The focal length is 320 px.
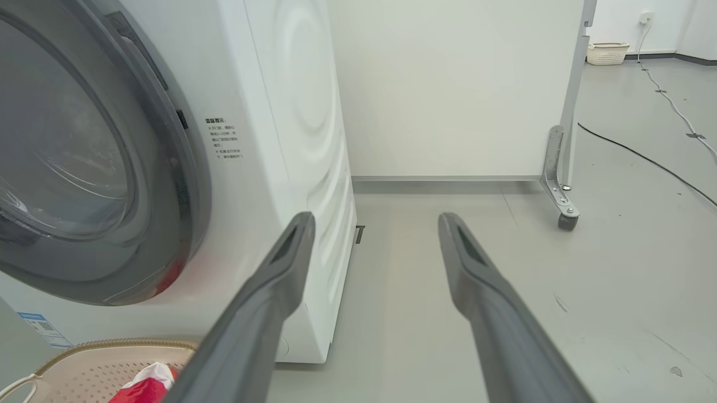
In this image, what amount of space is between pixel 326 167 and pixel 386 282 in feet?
1.066

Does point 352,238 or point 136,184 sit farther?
point 352,238

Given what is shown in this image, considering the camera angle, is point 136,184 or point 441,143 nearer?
point 136,184

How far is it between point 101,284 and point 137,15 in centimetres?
36.1

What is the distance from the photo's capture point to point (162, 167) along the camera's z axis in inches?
13.18

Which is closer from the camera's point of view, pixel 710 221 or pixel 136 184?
pixel 136 184

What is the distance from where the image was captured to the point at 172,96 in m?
0.317

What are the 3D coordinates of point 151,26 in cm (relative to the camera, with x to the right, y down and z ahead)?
(-19.6, -16.7, 30.3)

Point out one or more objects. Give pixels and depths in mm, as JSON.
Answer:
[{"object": "caster", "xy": [563, 218], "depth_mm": 815}]

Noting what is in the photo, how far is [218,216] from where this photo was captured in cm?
39.8

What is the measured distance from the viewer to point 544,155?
90.8 centimetres

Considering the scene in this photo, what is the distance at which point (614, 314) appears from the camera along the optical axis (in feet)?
1.943

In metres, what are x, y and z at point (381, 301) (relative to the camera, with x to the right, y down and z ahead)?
(0.052, 0.227, 0.704)

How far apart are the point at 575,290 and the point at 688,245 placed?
349mm

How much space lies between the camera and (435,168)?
0.978 m

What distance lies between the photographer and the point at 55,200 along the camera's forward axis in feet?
1.502

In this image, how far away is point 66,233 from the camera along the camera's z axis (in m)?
0.460

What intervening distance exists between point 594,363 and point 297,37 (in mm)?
727
